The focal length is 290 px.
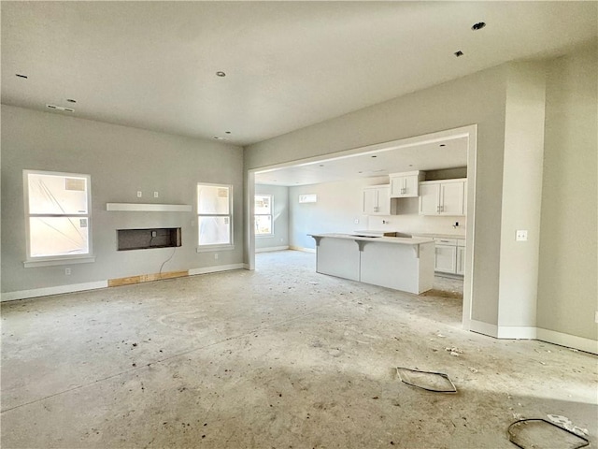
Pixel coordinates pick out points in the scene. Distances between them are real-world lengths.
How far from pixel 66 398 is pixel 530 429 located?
10.6ft

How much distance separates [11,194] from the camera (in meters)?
4.42

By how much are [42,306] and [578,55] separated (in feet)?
24.2

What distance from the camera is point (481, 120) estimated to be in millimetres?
3262

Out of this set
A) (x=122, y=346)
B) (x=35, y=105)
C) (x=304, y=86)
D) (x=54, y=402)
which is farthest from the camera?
(x=35, y=105)

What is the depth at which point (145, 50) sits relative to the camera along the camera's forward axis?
9.30 ft

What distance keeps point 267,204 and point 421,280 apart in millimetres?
7237

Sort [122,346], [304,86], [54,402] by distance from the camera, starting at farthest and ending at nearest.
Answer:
[304,86] → [122,346] → [54,402]

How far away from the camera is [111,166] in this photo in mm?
5312

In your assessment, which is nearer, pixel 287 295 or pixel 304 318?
pixel 304 318

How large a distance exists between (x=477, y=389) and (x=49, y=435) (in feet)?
9.84

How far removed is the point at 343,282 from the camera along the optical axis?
18.8 feet

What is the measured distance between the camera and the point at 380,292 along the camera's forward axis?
16.6 feet

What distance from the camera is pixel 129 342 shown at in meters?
3.05

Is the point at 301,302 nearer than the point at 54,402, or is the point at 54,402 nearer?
the point at 54,402

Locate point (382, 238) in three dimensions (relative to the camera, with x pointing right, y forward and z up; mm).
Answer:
(1599, 5461, -277)

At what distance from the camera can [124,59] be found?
302 cm

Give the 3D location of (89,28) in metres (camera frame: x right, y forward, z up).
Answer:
(-1.85, 2.52, 1.72)

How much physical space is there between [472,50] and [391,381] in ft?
10.6

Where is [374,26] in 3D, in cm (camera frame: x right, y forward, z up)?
(65, 248, 171)

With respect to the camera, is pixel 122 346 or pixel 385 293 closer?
pixel 122 346

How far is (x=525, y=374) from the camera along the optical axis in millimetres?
2477

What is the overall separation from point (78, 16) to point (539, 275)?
5.12m
